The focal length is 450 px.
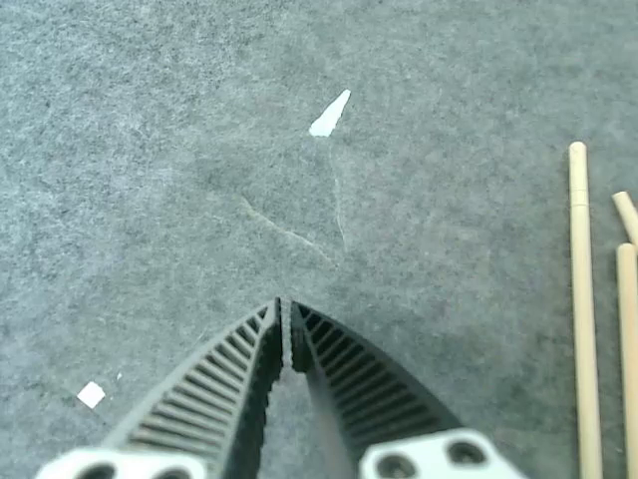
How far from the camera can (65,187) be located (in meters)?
0.177

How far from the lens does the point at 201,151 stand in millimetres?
179

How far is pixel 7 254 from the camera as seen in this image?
16.9 cm

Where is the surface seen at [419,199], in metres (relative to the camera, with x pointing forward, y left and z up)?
(0.170, -0.038, 0.016)

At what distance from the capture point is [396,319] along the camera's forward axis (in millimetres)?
158

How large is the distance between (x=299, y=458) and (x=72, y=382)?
0.081 metres

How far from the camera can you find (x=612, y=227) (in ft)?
0.538

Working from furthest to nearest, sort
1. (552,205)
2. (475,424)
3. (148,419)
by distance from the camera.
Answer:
(552,205) > (475,424) > (148,419)

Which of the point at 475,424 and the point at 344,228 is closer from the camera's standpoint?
the point at 475,424

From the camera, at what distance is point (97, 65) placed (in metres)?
0.193

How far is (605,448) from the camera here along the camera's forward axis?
0.468ft

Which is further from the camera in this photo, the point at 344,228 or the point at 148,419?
the point at 344,228

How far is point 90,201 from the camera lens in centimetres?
17.5

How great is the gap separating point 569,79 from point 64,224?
8.14 inches

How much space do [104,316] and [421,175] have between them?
127mm

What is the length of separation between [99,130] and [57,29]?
0.188 feet

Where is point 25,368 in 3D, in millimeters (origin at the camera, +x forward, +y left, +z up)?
(156, 101, -44)

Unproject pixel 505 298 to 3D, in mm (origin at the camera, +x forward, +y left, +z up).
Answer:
(158, -66, -20)

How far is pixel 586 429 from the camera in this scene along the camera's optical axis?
14.0 centimetres

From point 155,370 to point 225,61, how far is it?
12.6cm

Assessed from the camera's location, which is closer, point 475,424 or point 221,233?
point 475,424

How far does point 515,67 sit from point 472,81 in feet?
0.063

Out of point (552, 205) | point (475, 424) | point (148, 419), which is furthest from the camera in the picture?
point (552, 205)
